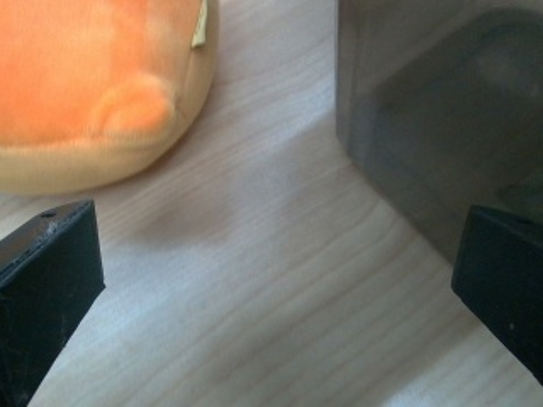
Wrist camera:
Q1. From the camera's point of view, which is nearer: the spot at (72, 287) or the spot at (238, 234)?
A1. spot at (72, 287)

Q2. Give me the depth of the spot at (133, 119). Give it in cm. Number only.
A2. 10.5

Q3. Report the depth value at the spot at (146, 94). Give it in cm. Number only.
A3. 10.8

Q4. From where this photo was taken, how far away is the spot at (358, 153) in cm? Number only.
A4. 15.1

Q5. closer to camera: the spot at (55, 143) or the spot at (56, 270)?
A5. spot at (56, 270)

